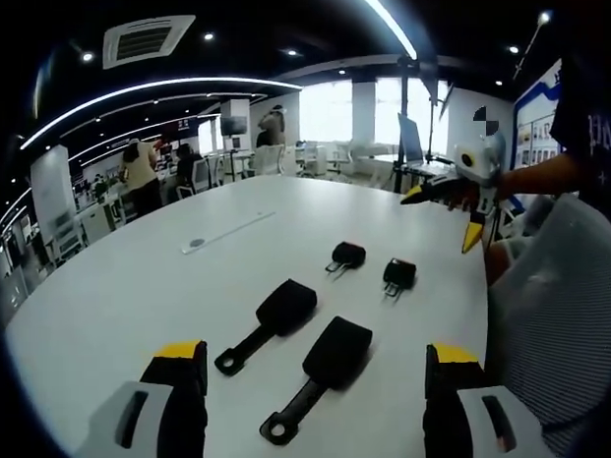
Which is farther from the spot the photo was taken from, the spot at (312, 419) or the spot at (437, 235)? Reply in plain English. The spot at (437, 235) is more distant.
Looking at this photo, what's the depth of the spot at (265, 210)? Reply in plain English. Roughly 24.4 inches.
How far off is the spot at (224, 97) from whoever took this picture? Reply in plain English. Close to 191.1 inches.
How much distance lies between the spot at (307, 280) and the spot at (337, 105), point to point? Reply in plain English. 204.1 inches or so.
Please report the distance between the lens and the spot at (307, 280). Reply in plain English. It's 12.7 inches away.
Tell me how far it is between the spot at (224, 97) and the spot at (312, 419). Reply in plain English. roughly 261.2 inches
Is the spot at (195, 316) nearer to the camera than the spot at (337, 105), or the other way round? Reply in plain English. The spot at (195, 316), it seems.
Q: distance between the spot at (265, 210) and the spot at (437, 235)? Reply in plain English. Just about 19.1 inches.
